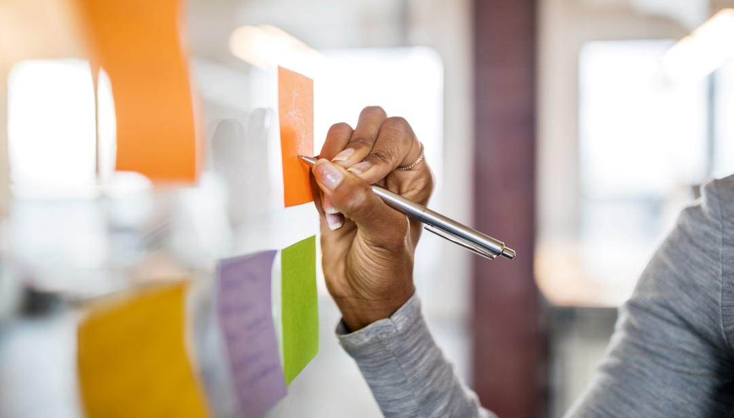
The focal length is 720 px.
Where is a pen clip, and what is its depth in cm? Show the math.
Location: (461, 242)
Opposite edges: (423, 225), (495, 257)
Apparent size = √((495 − 423)² + (257 − 225)²) = 79 px
Real size ≈ 4.5 cm
Distance = focal length × real size / apparent size = 720 × 4.5 / 79 = 41.0 cm
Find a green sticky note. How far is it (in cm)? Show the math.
Location: (300, 306)
Opposite edges: (289, 383), (301, 241)
Apparent size = √((301 − 289)² + (383 − 241)²) = 143 px
Real size ≈ 8.0 cm
Distance = focal length × real size / apparent size = 720 × 8.0 / 143 = 40.3 cm
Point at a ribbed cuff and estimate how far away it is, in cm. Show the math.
Location: (382, 329)
Opposite edges: (342, 346), (420, 312)
Apparent size = √((420 − 342)² + (346 − 312)²) = 85 px
Real size ≈ 5.1 cm
Distance = focal length × real size / apparent size = 720 × 5.1 / 85 = 43.2 cm
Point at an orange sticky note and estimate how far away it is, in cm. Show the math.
Location: (295, 133)
Opposite edges: (292, 71), (298, 203)
Apparent size = √((298 − 292)² + (203 − 71)²) = 132 px
Real size ≈ 7.1 cm
Distance = focal length × real size / apparent size = 720 × 7.1 / 132 = 38.7 cm
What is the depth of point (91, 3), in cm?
29.4
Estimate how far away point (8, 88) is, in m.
0.28
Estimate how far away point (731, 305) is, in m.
0.47
